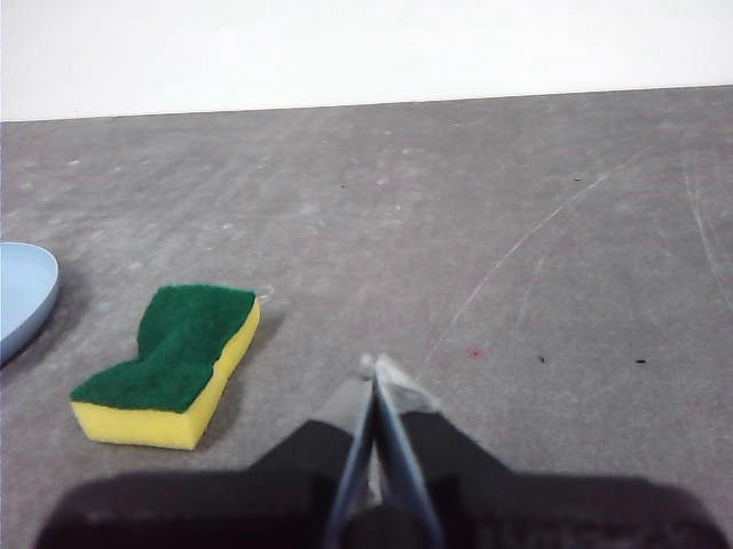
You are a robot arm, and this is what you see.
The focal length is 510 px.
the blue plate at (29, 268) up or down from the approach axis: down
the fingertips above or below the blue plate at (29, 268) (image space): below
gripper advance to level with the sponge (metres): 0.098
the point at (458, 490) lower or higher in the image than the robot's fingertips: lower
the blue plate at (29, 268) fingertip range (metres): 0.385
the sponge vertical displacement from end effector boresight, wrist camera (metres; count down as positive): 0.077
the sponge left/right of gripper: left
